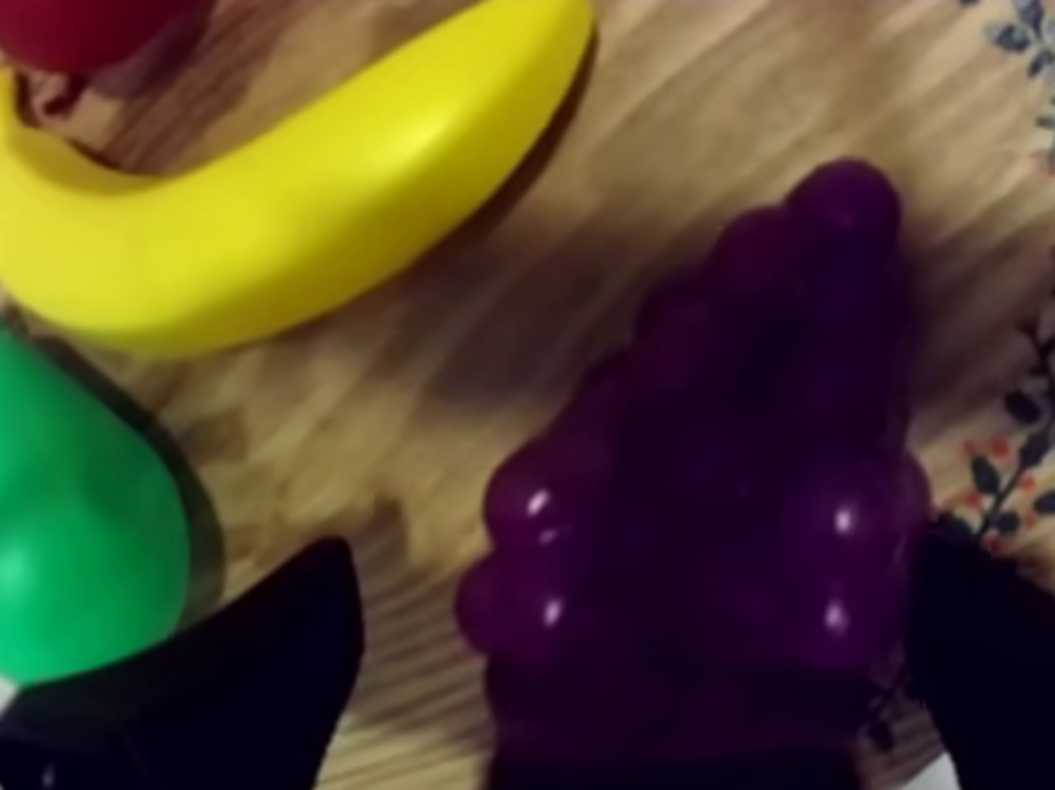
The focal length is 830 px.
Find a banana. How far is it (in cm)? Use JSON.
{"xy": [282, 191], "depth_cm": 12.1}
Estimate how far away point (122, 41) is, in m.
0.13
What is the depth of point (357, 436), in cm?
17.1
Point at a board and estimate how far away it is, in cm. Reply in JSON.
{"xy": [752, 95], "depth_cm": 14.0}
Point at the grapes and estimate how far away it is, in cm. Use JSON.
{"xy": [731, 457], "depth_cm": 11.3}
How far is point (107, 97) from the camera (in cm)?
16.1
